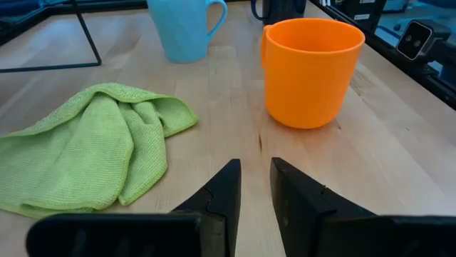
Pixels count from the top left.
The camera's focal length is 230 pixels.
**Swinging the camera right or left would put the green cloth near column 83, row 160 farther from the centre of view. Which is it?
A: right
B: left**
A

**If the green cloth near column 83, row 160 were nudged toward the picture's centre line, which way would it travel, right or left?
A: left
B: right**
B

**From the camera's view, would pushing the blue mug near column 178, row 15 on its left side make it slide toward the orange mug near column 311, row 46?
A: yes
B: no**
A

**Suppose the blue mug near column 178, row 15 stays put and the dark navy mug near column 281, row 10 gets nudged toward it. Seen from the camera, does the dark navy mug near column 281, row 10 slide left or right?
A: right
B: left**
B

